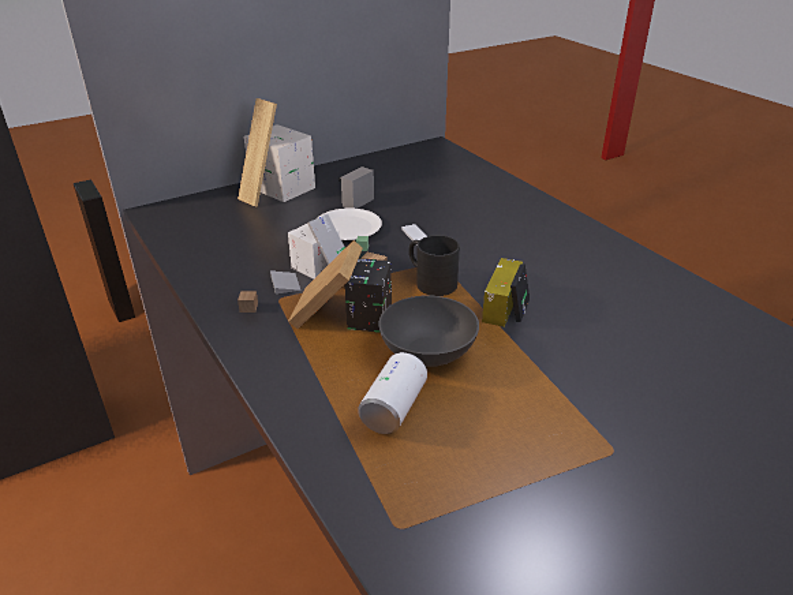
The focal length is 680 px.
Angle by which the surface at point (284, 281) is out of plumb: 74°
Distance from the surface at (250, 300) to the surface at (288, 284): 10.5 cm
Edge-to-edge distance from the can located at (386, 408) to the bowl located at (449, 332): 1.0 cm
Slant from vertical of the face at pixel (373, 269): 90°
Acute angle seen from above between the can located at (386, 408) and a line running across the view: 68°
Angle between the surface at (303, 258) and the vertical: 0°
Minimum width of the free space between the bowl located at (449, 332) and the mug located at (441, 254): 8.7 cm
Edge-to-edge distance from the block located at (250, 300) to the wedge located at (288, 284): 4.2 cm
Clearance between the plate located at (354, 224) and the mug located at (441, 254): 15.4 cm
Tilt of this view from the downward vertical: 56°
